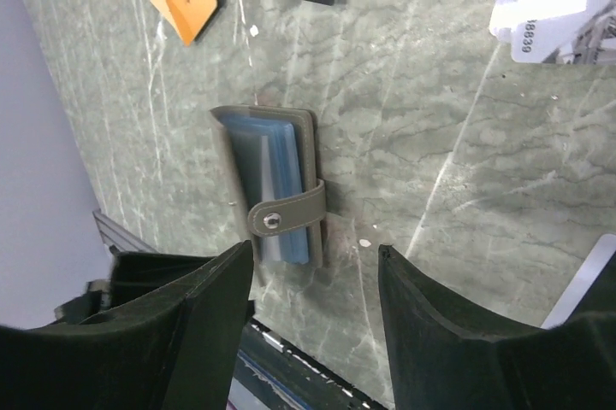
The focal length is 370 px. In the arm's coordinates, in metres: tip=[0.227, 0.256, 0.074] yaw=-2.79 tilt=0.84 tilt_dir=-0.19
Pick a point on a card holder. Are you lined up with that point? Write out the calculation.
Card holder: pixel (276, 217)
Spot straight below the gripper: (403, 198)
Gap right in the image ≈ -0.051 m
Gap up in the image ≈ -0.014 m
Image right, in the arm's axes = (cos(yaw), sin(yaw)) = (cos(-2.79), sin(-2.79)) = (-0.939, -0.344)
Image up, in the arm's axes = (-sin(yaw), cos(yaw)) = (0.344, -0.939)
Move = gap right * image right + gap up * image up = -0.051 * (-0.939, -0.344) + (-0.014) * (0.344, -0.939) = (0.043, 0.031) m
Target = tip + move = (0.227, 0.256) + (0.043, 0.031) = (0.270, 0.287) m
Distance to move = sqrt(0.043^2 + 0.031^2) = 0.053 m
Lined up (within 0.02 m)? 0.053 >= 0.02, so no
